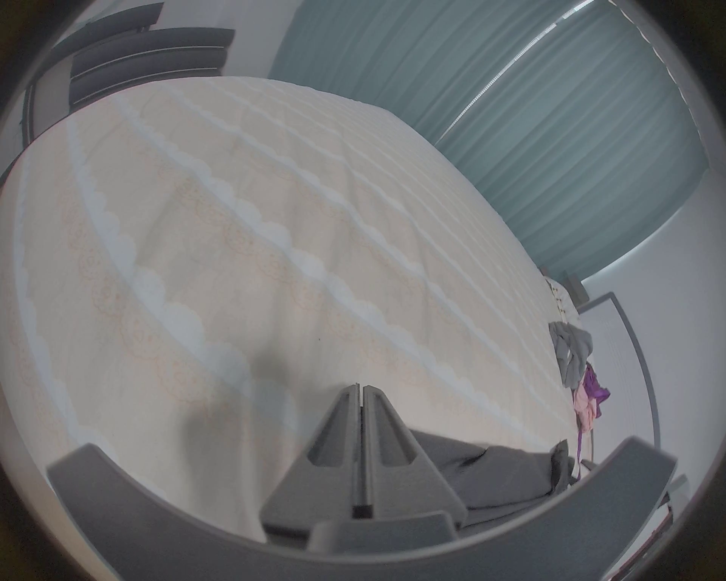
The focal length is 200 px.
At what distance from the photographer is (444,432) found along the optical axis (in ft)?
0.40

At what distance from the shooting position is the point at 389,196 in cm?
23.8

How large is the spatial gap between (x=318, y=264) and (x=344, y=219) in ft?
0.20

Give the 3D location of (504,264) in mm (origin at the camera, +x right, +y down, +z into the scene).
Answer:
(355, -65, 419)

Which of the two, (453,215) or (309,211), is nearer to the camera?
(309,211)

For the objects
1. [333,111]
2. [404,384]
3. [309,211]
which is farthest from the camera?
[333,111]

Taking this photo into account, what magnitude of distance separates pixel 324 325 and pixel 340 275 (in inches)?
1.58

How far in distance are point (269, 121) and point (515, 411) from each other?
1.607ft

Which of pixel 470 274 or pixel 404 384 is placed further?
pixel 470 274

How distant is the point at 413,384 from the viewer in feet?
0.42

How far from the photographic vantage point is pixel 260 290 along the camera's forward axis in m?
0.10

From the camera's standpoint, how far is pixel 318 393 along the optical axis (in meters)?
0.09

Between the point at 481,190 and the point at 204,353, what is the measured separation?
1657 millimetres

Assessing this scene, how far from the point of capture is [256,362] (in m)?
0.09

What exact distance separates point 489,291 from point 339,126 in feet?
1.29

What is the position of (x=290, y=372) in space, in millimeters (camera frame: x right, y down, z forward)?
(-36, 42, 92)

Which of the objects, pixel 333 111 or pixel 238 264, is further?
pixel 333 111

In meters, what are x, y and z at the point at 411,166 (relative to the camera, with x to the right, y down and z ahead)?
(0.106, -0.268, 0.371)

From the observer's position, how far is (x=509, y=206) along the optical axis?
117.3 centimetres

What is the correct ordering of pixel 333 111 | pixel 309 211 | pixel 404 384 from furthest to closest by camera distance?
1. pixel 333 111
2. pixel 309 211
3. pixel 404 384

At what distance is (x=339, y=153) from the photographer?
0.757 ft

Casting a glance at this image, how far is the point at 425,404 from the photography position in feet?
0.41

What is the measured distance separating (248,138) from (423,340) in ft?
0.87
